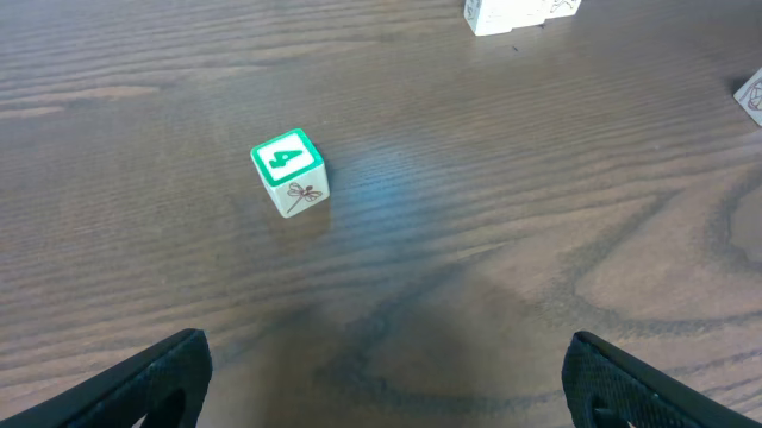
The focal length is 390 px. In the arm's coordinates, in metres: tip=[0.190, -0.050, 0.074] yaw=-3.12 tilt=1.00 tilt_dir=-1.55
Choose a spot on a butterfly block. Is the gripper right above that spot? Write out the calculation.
Butterfly block: at (287, 158)
Where the gripper would land: (380, 393)
Offset right in the picture ≈ -0.049 m
Offset up in the picture ≈ 0.106 m
Picture right, in the arm's axes = (cos(yaw), sin(yaw)) = (cos(-3.12), sin(-3.12)) = (-1.000, -0.022)
Picture up, in the arm's axes = (-sin(yaw), cos(yaw)) = (0.022, -1.000)
Move = offset right · picture right + offset up · picture up = -0.049 · (-1.000, -0.022) + 0.106 · (0.022, -1.000) = (0.051, -0.105) m
Target = tip + move = (0.190, -0.050) + (0.051, -0.105) = (0.241, -0.155) m
Distance to move = √(0.051² + (-0.105)²) = 0.117 m
Lined up (within 0.02 m)? 0.117 ≥ 0.02, so no
